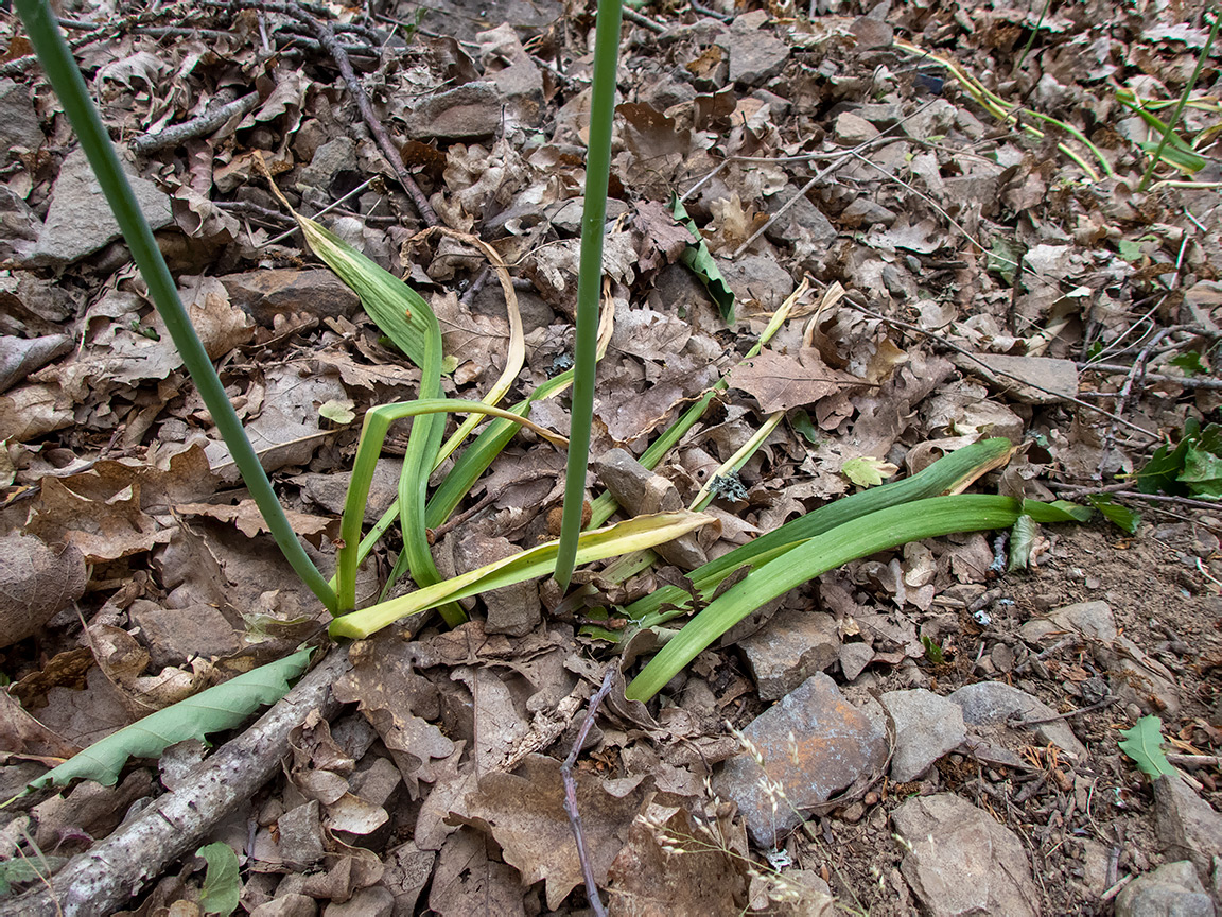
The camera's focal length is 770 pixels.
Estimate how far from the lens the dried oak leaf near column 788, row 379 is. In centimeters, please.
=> 43.5 cm
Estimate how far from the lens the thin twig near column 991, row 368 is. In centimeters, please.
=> 46.9 cm
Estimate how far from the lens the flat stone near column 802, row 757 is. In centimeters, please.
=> 32.3 cm
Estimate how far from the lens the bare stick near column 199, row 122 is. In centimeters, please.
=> 48.7 cm
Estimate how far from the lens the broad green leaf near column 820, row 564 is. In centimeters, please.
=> 35.9 cm
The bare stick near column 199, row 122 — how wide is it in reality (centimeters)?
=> 1.3 cm
